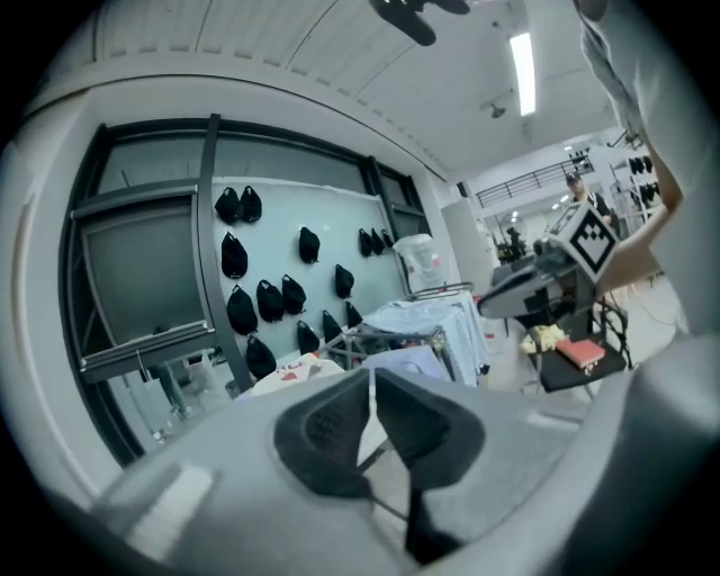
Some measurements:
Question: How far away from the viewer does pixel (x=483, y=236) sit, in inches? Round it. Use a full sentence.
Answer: Relative to the camera, pixel (x=483, y=236) sits at a depth of 82 inches.

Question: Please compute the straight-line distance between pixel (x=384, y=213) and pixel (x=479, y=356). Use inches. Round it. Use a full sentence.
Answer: Pixel (x=479, y=356) lies at a distance from pixel (x=384, y=213) of about 66 inches.

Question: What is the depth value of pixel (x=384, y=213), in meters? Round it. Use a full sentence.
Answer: The camera is separated from pixel (x=384, y=213) by 1.83 meters.

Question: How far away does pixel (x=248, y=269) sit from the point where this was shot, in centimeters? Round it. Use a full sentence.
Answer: The camera is separated from pixel (x=248, y=269) by 87 centimeters.

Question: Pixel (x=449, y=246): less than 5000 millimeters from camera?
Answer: yes

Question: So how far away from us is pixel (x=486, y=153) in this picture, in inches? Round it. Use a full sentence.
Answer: Looking through the camera, pixel (x=486, y=153) is about 97 inches away.

